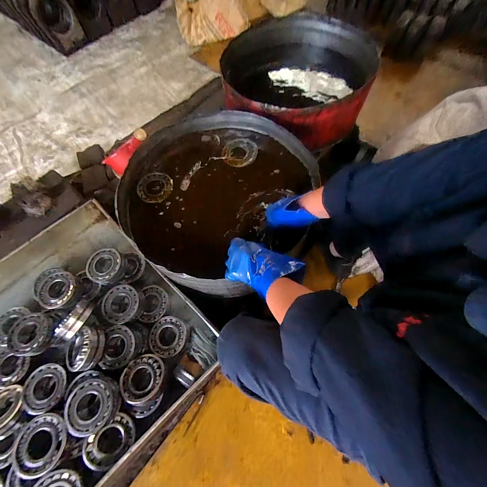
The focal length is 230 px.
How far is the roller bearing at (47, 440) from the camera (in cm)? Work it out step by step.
Opposite edges: (55, 413), (22, 479)
True size ~ 17.2 cm
Size in the image = sqrt((55 - 22)**2 + (479 - 413)**2) = 74 px
Distance = focal length * true size / size in the image = 230 * 17.2 / 74 = 53.5 cm
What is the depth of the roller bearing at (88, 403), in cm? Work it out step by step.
Opposite edges: (92, 378), (92, 434)
True size ~ 14.3 cm
Size in the image = 434 - 378 = 56 px
Distance = focal length * true size / size in the image = 230 * 14.3 / 56 = 58.7 cm
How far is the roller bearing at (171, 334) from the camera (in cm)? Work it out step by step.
Opposite edges: (168, 315), (168, 358)
True size ~ 13.1 cm
Size in the image = 358 - 315 = 43 px
Distance = focal length * true size / size in the image = 230 * 13.1 / 43 = 70.1 cm
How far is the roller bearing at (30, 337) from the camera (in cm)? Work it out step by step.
Opposite edges: (8, 335), (52, 335)
True size ~ 13.6 cm
Size in the image = 52 - 8 = 44 px
Distance = focal length * true size / size in the image = 230 * 13.6 / 44 = 71.1 cm
